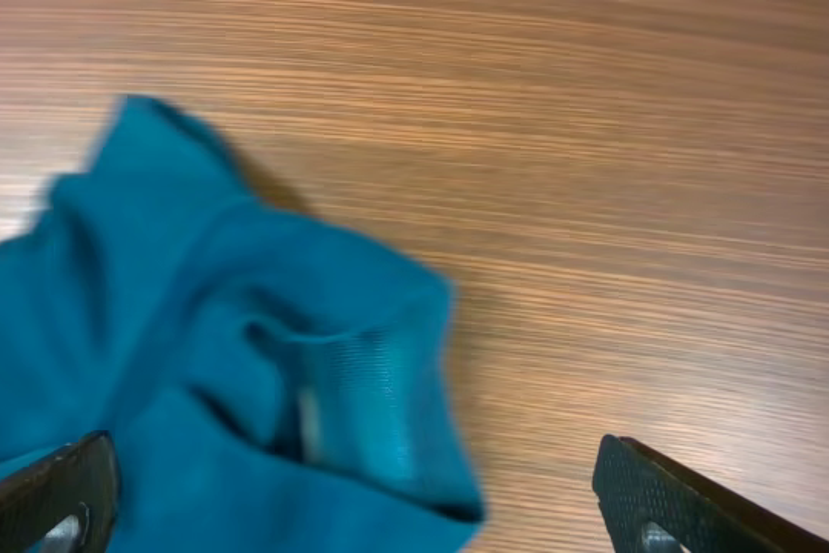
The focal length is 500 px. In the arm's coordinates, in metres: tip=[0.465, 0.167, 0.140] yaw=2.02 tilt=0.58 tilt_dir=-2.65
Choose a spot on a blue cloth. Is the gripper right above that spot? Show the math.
Blue cloth: at (160, 344)
Spot straight below the gripper: (376, 396)
Offset right in the image ≈ -0.093 m
Offset up in the image ≈ 0.021 m
Image right, in the arm's axes = (cos(yaw), sin(yaw)) = (cos(2.02), sin(2.02)) = (-0.434, 0.901)
Image up, in the arm's axes = (-sin(yaw), cos(yaw)) = (-0.901, -0.434)
Move = offset right × image right + offset up × image up = -0.093 × (-0.434, 0.901) + 0.021 × (-0.901, -0.434) = (0.021, -0.093) m
New position = tip + move = (0.465, 0.167) + (0.021, -0.093) = (0.486, 0.074) m
Length of the move = √(0.021² + (-0.093)²) = 0.095 m
Lined up (within 0.02 m)? 0.095 ≥ 0.02, so no
